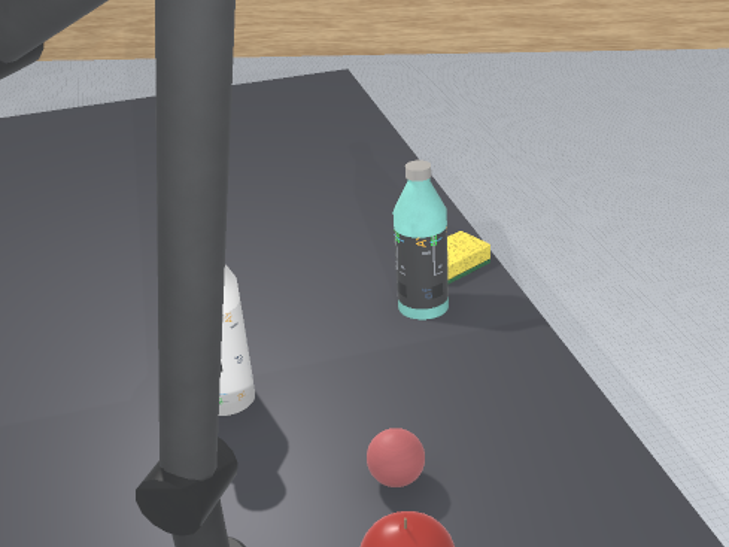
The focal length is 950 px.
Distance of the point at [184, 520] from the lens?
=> 73.1 centimetres.
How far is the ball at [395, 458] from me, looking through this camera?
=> 88.4 centimetres.
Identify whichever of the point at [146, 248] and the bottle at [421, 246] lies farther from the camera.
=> The point at [146, 248].
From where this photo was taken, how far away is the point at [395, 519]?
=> 77.7 centimetres.
